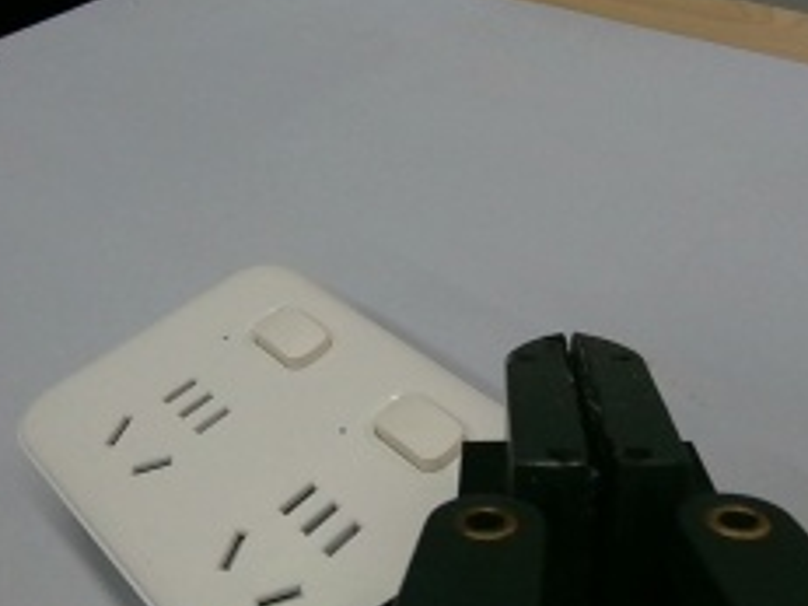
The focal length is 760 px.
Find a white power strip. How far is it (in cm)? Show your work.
Location: (243, 446)
Edge pixels: (123, 573), (401, 344)
Size in the image = √((401 − 123)² + (573 − 344)²) = 360 px
True size ≈ 6.8 cm
Depth = focal length × true size / size in the image = 760 × 6.8 / 360 = 14.4 cm
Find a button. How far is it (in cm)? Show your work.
Location: (417, 429)
Edge pixels: (403, 453), (439, 410)
Size in the image = √((439 − 403)² + (453 − 410)²) = 56 px
True size ≈ 1.1 cm
Depth = focal length × true size / size in the image = 760 × 1.1 / 56 = 14.9 cm
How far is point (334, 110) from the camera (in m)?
0.30
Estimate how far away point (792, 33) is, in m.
0.36
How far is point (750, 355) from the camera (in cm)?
19.4
